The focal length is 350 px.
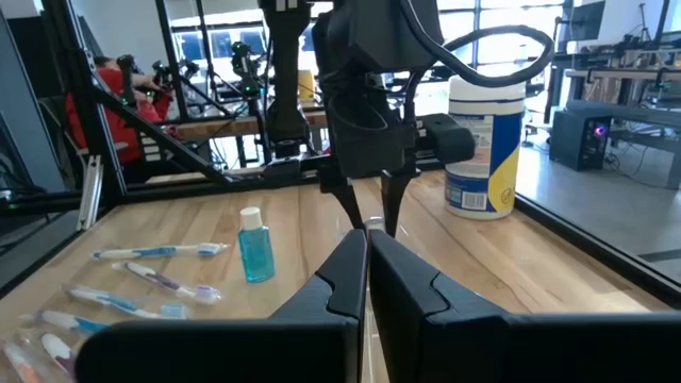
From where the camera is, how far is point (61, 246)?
538 mm

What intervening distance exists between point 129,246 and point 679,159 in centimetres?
356.4

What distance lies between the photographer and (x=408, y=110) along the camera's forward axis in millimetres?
263

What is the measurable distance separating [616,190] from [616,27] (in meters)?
1.74

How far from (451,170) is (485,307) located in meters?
0.49

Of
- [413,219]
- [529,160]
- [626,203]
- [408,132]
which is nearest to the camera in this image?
[408,132]

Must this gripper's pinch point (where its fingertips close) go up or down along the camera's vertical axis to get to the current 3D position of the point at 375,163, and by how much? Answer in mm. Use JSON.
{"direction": "up", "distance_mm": 37}

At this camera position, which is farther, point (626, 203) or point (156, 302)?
point (626, 203)

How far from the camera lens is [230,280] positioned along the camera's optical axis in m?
0.42

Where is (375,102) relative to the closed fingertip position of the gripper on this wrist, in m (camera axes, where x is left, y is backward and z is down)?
(-0.018, -0.166, -0.086)

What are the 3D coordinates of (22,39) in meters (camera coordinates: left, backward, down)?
(2.472, -2.684, -1.156)

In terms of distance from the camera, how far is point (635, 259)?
0.38m

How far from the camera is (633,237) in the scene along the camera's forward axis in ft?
6.70

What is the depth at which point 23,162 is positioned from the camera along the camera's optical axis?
2.52 metres

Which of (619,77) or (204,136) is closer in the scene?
(204,136)

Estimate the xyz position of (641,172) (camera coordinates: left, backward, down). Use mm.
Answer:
(-2559, -2902, -127)

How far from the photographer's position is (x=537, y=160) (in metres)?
3.46

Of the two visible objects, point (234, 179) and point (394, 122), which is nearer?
point (394, 122)

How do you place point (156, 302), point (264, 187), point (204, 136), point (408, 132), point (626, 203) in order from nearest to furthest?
point (408, 132) → point (156, 302) → point (264, 187) → point (204, 136) → point (626, 203)

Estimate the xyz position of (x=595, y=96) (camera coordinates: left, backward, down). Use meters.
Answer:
(-2.468, -3.302, -0.884)

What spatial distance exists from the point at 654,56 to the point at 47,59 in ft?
16.43

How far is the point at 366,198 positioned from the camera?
639mm

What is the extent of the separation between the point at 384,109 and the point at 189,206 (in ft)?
1.68

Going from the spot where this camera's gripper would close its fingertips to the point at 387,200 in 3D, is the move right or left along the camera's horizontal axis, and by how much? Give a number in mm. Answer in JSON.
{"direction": "right", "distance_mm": 35}

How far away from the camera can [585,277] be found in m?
0.38

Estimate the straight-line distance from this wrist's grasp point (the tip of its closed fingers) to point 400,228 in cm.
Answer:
42.2

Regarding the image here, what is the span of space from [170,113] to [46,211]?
1226mm
